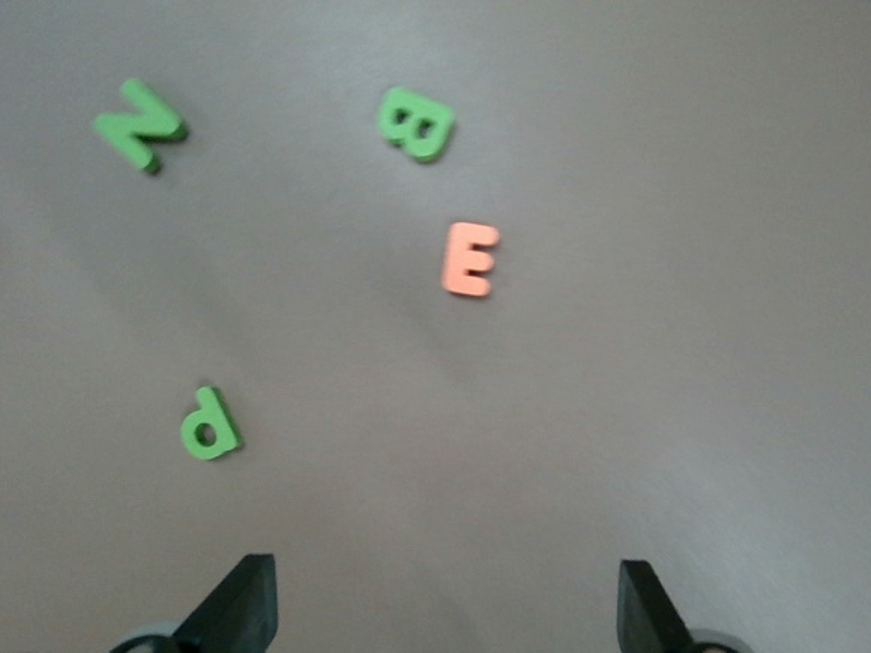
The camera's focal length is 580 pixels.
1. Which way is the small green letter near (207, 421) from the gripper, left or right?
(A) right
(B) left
B
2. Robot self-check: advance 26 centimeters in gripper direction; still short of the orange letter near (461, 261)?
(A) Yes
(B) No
B
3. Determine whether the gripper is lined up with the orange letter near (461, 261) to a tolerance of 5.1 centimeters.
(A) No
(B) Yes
A
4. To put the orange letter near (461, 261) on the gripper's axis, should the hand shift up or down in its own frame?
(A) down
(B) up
B
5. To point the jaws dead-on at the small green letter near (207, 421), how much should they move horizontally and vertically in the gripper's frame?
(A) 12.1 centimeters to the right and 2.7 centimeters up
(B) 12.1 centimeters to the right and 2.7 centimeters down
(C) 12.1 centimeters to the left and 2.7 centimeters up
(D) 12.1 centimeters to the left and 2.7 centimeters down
C
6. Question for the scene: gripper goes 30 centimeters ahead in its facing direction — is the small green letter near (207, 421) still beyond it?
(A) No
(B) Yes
A
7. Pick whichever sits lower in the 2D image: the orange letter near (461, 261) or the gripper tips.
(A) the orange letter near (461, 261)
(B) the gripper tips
B
